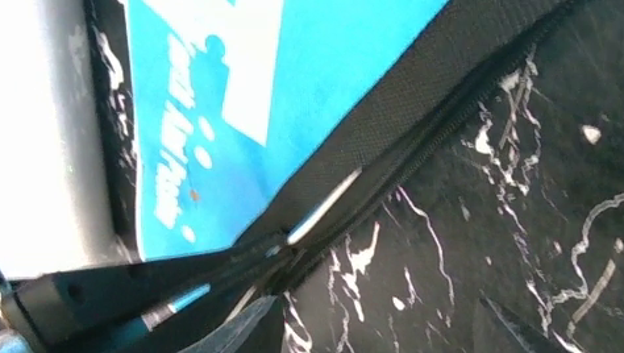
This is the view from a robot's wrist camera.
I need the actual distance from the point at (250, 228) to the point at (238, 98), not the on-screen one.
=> about 7.5cm
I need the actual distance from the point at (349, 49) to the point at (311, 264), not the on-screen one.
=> about 12.9cm
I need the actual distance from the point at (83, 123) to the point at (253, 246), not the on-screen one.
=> about 20.9cm
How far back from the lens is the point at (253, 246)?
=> about 26.7cm
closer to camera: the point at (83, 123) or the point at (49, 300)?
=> the point at (49, 300)
